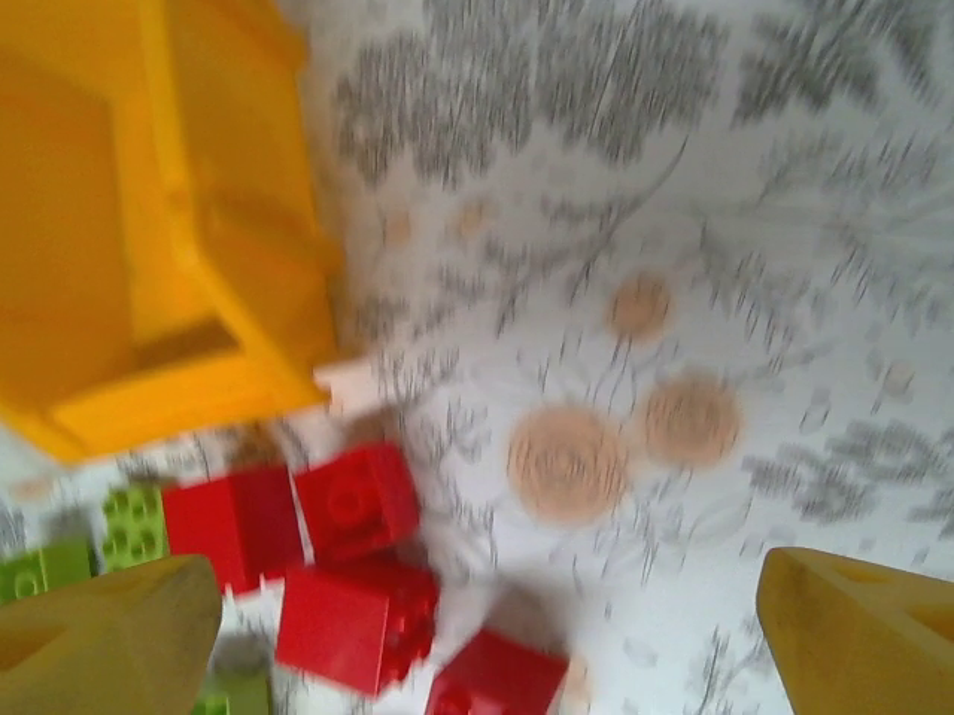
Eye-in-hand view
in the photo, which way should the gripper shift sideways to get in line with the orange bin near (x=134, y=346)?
left
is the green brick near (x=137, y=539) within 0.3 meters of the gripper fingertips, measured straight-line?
yes
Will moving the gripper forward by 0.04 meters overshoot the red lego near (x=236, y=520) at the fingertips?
no
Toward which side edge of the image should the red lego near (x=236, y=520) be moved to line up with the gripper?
right
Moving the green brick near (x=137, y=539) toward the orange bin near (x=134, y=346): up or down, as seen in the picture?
up
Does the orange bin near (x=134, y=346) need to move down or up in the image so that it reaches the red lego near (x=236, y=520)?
down
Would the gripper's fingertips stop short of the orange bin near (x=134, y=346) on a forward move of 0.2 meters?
no
